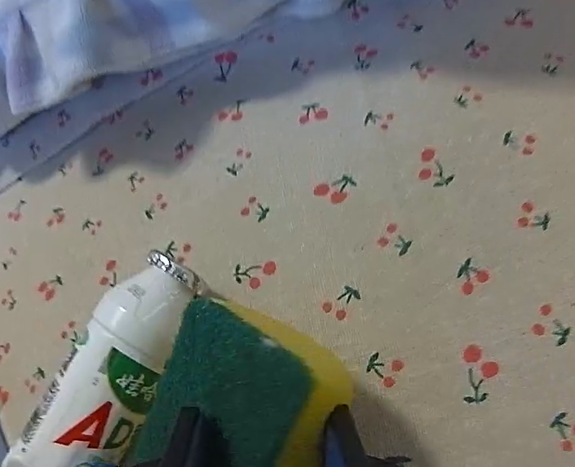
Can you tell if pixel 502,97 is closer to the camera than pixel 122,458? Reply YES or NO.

NO.

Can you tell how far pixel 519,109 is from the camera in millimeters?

188

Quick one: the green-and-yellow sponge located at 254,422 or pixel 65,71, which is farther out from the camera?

pixel 65,71

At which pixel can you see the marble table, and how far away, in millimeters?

Not in view.

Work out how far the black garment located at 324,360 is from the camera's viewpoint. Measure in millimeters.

No black garment in view.

